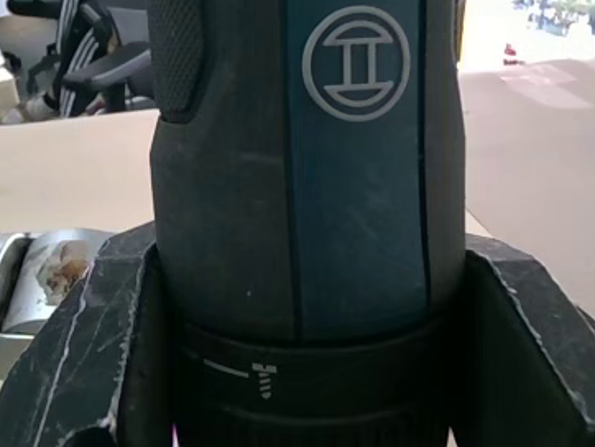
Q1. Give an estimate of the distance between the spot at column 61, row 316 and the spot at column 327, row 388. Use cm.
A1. About 3.0 centimeters.

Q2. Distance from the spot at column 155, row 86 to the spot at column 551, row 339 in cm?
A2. About 4.9 centimeters.

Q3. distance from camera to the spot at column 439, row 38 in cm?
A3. About 6.7 centimeters.

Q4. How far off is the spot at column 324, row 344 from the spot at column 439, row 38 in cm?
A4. About 3.5 centimeters.

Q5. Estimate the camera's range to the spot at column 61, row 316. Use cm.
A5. About 6.8 centimeters.

